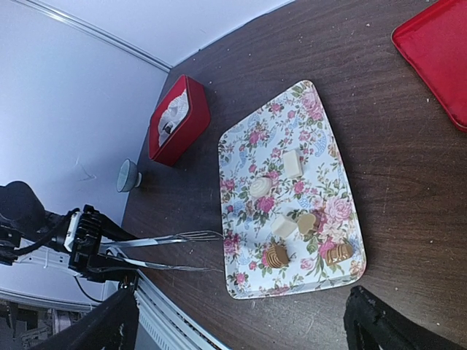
Prompt: If something struck the tan chocolate at <343, 251> on its right as seen in the photo, would the tan chocolate at <343, 251> move toward the middle or the edge of the frame?
Response: the middle

Prompt: Would panning the wrist camera slightly right bring the tan chocolate at <343, 251> nearer the image centre?
Response: yes

